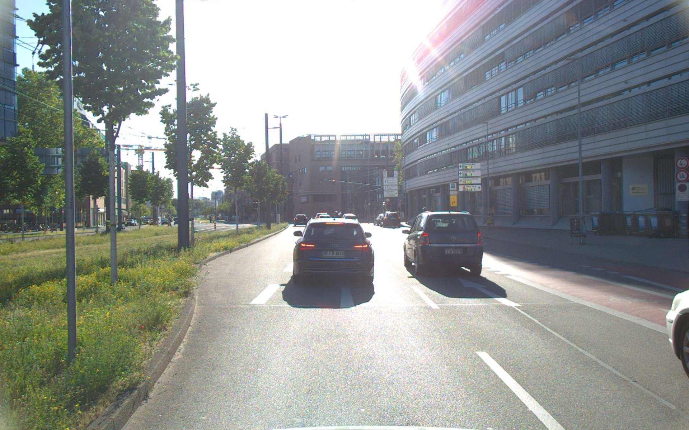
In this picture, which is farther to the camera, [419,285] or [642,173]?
[642,173]

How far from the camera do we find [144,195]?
5524 centimetres

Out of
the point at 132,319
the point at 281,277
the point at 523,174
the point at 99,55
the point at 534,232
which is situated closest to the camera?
the point at 132,319

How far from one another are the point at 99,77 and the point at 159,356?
6.64m

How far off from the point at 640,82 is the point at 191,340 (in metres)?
30.7

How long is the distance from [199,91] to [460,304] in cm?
1599

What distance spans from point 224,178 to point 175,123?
37.3 feet

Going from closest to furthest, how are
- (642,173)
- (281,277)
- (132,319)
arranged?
(132,319)
(281,277)
(642,173)

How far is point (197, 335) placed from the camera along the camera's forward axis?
7.43m

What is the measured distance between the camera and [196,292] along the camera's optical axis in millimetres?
10772

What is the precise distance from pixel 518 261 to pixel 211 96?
13.1m

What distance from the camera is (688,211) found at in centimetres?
3367

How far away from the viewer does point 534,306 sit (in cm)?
1000

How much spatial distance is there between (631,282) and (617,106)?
2267cm

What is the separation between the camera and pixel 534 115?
42.0 m

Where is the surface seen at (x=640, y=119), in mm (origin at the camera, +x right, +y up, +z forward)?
(15583, 4718, 31149)

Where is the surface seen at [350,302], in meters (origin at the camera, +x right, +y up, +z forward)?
(0.00, -1.56, 10.36)

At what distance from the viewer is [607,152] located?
111ft

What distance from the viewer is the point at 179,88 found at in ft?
64.0

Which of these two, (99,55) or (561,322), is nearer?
(561,322)

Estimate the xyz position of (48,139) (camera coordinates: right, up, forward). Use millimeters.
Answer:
(-38688, 8795, 74398)

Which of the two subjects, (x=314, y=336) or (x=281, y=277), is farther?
(x=281, y=277)

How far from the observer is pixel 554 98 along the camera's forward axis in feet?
129
